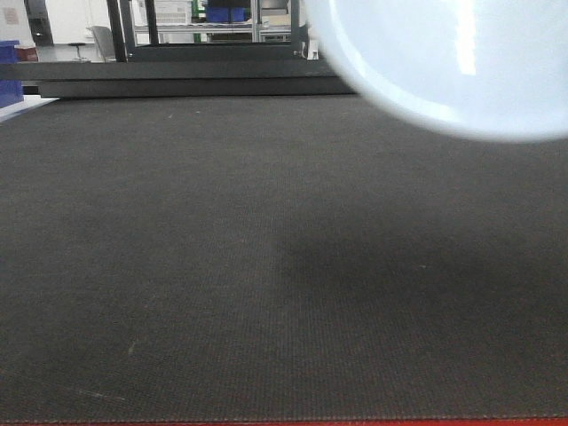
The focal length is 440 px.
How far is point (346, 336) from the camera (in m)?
0.274
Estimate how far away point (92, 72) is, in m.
1.035
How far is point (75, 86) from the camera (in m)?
1.049
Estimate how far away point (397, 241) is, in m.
0.386
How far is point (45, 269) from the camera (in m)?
0.351
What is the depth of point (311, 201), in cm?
47.6
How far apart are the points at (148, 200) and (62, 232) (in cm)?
9.5
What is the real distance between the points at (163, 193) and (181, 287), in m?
0.198
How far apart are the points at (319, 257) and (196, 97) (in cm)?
77.9
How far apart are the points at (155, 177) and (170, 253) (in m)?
0.196
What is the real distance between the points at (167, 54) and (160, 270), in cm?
167.4
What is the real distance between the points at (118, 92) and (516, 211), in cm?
94.7
